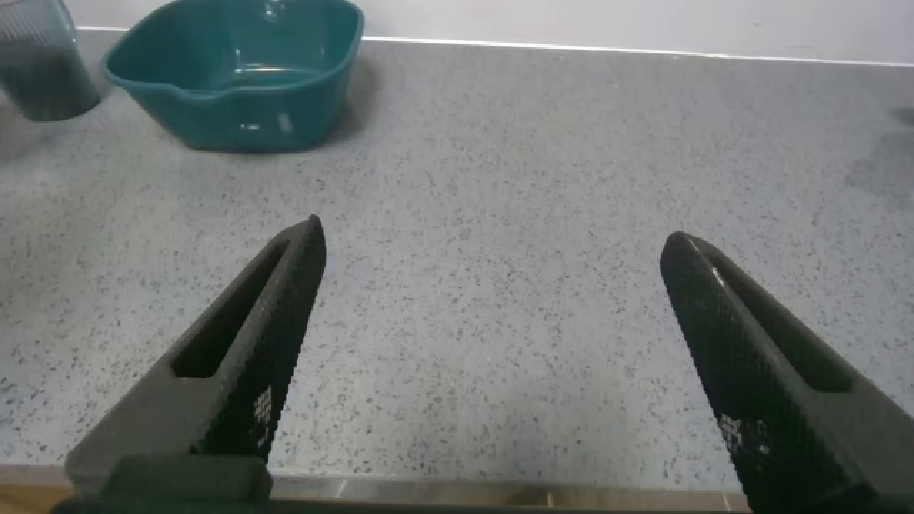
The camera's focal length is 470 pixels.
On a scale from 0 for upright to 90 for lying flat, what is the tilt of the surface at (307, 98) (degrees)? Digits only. 22
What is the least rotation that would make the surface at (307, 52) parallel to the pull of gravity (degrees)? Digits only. 12
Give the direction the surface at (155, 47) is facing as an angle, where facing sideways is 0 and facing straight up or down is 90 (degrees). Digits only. 18
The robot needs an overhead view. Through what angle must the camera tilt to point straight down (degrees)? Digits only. 43
